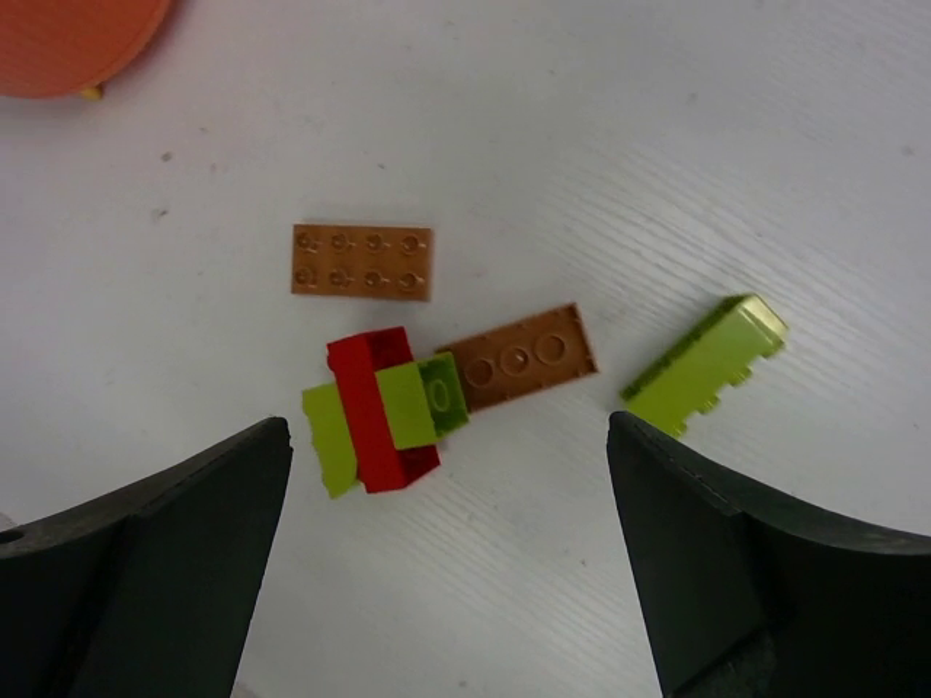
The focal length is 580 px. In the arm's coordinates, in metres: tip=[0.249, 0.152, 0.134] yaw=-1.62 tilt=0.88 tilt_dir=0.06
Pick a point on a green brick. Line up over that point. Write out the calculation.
Green brick: at (325, 413)
Going straight down, the gripper lands at: (490, 397)
Gap right in the picture ≈ -0.066 m
Gap up in the picture ≈ -0.005 m
Picture right, in the arm's axes = (cos(yaw), sin(yaw)) = (cos(-1.62), sin(-1.62)) = (-0.049, -0.999)
Picture up, in the arm's axes = (-sin(yaw), cos(yaw)) = (0.999, -0.049)
Move = gap right * picture right + gap up * picture up = -0.066 * (-0.049, -0.999) + (-0.005) * (0.999, -0.049) = (-0.002, 0.066) m
Goal = tip + move = (0.249, 0.152) + (-0.002, 0.066) = (0.247, 0.218) m
Distance to move = sqrt((-0.002)^2 + 0.066^2) = 0.066 m
Lined up already (within 0.02 m)? 0.066 >= 0.02, so no
